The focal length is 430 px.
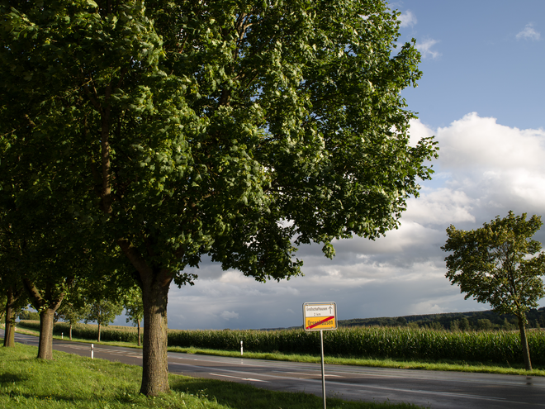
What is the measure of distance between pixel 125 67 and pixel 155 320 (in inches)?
245

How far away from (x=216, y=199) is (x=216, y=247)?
362 centimetres

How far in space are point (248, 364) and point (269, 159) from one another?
1884 centimetres

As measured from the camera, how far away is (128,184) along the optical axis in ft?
35.3

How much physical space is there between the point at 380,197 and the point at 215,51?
487 cm

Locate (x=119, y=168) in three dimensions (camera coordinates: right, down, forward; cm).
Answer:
(-361, -84, 1032)

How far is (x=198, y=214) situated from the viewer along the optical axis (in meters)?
10.2

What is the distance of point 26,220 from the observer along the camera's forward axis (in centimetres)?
1178

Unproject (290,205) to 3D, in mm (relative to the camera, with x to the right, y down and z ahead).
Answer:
(463, 18, 11229)

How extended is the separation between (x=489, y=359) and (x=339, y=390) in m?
17.2

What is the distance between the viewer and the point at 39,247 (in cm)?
1333

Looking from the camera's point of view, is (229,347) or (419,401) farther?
(229,347)

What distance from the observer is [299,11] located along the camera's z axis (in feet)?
32.9

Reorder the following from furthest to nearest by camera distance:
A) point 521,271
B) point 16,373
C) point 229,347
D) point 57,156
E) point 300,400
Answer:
point 229,347 → point 521,271 → point 16,373 → point 300,400 → point 57,156

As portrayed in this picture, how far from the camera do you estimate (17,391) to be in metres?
12.1

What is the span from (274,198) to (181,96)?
3874 mm

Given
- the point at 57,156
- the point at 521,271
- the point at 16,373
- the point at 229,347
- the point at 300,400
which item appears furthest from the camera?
the point at 229,347

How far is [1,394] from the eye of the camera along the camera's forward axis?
11.4 meters

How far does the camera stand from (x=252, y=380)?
17260 millimetres

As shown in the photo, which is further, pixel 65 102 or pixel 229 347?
pixel 229 347

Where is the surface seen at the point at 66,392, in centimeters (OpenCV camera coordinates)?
(-553, 503, 1191)

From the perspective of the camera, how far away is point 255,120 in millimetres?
8946

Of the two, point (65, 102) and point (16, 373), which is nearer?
point (65, 102)
